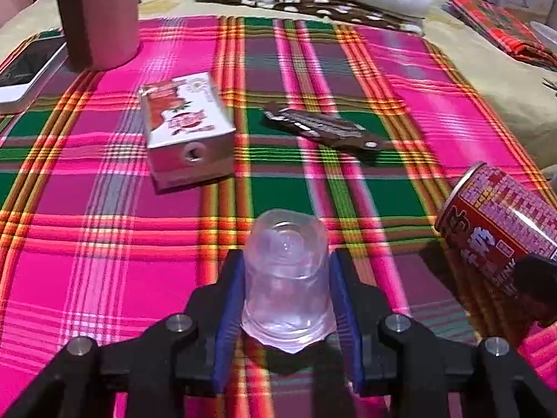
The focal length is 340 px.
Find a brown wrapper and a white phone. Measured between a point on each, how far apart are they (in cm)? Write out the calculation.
Brown wrapper: pixel (332, 131), depth ≈ 23.9 cm
White phone: pixel (15, 86), depth ≈ 23.9 cm
Gap in the image plane ≈ 29.6 cm
Depth gap = 23.9 - 23.9 = 0.0 cm
Total distance = √(gap in the image plane² + depth gap²) = √(29.6² + 0.0²) = 29.6 cm
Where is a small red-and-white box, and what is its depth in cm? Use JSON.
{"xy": [188, 129], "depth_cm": 18.4}
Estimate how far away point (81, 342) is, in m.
0.065
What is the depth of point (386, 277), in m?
0.170
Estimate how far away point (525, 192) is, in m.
0.136
